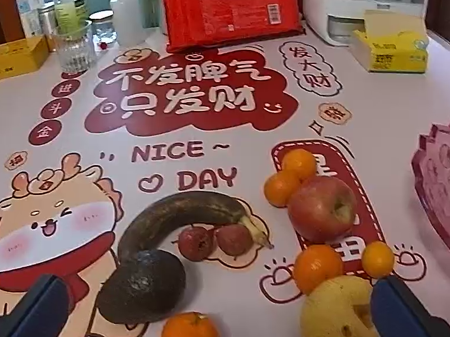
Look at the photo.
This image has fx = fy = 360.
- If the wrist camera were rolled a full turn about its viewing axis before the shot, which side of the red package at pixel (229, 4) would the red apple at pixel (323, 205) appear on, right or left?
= right
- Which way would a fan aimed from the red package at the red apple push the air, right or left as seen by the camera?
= right
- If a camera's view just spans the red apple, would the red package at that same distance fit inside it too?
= no
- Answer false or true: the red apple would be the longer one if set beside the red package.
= false
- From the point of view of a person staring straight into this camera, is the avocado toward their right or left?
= right
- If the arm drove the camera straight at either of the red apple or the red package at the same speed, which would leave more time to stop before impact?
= the red package
